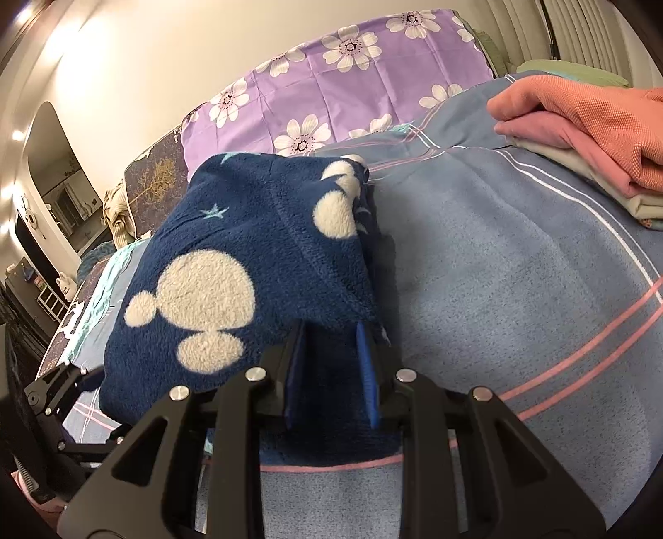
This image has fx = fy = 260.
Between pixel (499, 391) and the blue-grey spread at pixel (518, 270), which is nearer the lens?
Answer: pixel (499, 391)
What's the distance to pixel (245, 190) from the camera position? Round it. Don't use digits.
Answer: nineteen centimetres
